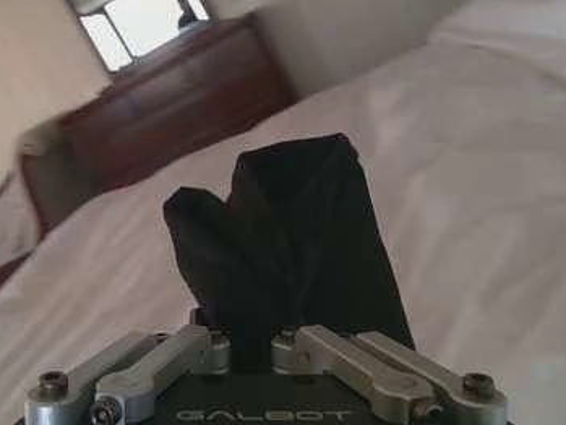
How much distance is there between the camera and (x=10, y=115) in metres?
3.626

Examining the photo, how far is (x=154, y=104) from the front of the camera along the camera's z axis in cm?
311.9

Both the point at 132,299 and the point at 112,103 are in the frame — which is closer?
the point at 132,299

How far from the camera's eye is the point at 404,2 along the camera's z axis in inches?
134.17

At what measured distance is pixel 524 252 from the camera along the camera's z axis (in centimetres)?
52.3

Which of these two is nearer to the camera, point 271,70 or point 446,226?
point 446,226

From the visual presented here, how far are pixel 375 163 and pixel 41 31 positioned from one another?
3.149 m

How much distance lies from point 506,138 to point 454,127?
108 mm

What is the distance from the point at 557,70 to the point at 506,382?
0.624 m

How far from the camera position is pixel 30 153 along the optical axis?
116.08 inches

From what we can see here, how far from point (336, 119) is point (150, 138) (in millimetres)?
2092

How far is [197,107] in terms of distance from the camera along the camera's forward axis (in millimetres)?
3119

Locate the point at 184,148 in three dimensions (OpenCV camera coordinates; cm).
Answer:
(-50.4, -32.6, 318.2)

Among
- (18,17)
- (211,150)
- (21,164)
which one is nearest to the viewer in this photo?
(211,150)

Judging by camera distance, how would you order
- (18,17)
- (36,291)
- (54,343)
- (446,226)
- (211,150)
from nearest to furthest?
1. (446,226)
2. (54,343)
3. (36,291)
4. (211,150)
5. (18,17)

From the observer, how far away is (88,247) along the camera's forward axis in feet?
4.400

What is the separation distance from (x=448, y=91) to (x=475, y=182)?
13.39 inches

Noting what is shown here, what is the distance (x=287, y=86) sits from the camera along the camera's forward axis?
3.082m

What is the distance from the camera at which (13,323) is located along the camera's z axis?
104.4cm

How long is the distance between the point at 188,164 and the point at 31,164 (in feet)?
5.884

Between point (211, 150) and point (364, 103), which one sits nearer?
point (364, 103)

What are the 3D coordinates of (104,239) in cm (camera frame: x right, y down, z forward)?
(-37.7, 5.7, 131.6)

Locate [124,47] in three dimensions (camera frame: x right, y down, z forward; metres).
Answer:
(-0.892, -0.926, 3.451)
